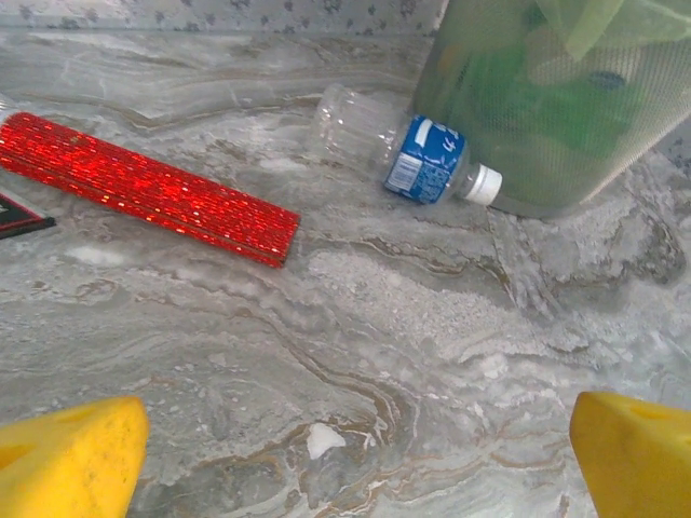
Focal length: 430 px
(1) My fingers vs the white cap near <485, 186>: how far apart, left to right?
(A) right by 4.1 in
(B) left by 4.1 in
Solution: (A) right by 4.1 in
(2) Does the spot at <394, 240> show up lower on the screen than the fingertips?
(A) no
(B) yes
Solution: (A) no
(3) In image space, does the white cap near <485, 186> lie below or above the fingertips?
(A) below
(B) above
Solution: (B) above
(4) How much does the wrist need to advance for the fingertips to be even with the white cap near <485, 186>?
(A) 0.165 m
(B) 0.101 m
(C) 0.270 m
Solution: (C) 0.270 m
